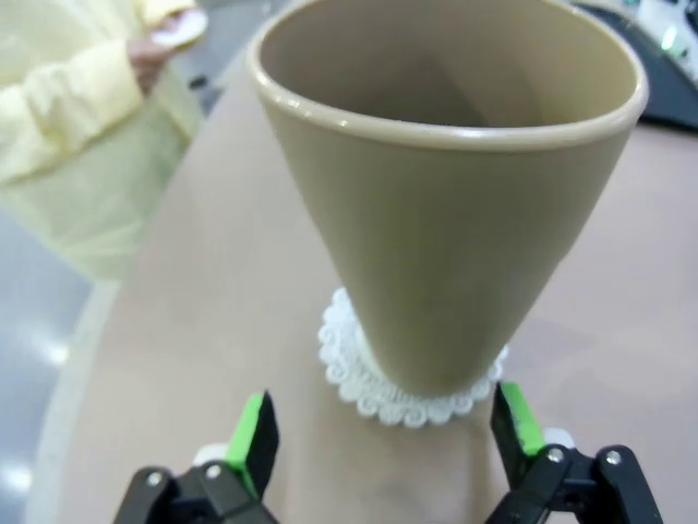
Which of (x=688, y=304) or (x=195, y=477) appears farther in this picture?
(x=688, y=304)

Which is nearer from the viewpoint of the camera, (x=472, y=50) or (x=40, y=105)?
(x=472, y=50)

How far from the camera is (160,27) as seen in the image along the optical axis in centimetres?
44.0

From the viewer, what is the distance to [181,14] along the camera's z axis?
0.444 m

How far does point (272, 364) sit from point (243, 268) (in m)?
0.069

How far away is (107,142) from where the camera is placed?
441 mm

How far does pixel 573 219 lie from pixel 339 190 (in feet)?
0.148

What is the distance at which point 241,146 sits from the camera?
0.317 m

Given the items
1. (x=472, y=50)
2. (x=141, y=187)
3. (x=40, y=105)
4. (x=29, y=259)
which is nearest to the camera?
(x=472, y=50)

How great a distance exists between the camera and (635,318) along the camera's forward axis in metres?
0.188

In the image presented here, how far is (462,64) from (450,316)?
7.7 centimetres

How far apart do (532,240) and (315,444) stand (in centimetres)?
15.0

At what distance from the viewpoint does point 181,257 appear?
25.6 centimetres

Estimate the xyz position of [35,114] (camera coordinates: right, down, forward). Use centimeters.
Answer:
(-36.4, -18.0, 33.3)

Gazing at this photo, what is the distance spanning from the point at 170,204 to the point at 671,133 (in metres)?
0.459

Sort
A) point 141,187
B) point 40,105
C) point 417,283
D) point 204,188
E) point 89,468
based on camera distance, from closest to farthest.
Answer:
point 417,283, point 89,468, point 204,188, point 40,105, point 141,187

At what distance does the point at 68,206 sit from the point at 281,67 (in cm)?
52.9

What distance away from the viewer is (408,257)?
0.238 ft

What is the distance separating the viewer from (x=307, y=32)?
91 mm

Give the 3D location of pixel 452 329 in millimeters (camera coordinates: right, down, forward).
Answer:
(27, 16, 102)

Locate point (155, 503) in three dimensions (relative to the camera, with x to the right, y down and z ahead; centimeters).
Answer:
(-4.5, 5.5, 7.4)

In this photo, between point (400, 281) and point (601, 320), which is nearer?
point (400, 281)

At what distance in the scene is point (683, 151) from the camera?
26.1 centimetres
